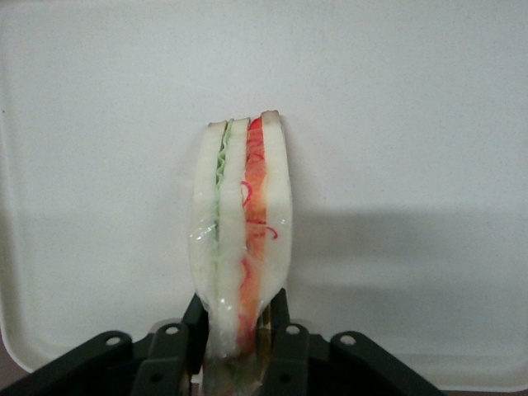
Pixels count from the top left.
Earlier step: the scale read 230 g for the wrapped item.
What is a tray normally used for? It is used for holding or carrying items.
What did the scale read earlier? 230 g
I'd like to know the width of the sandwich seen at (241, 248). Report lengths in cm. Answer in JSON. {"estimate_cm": 4.5}
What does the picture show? A black gripper is at a plastic-wrapped sandwich with green and reddish-orange fillings, above a white tray.
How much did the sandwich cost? Can't tell from the photo.
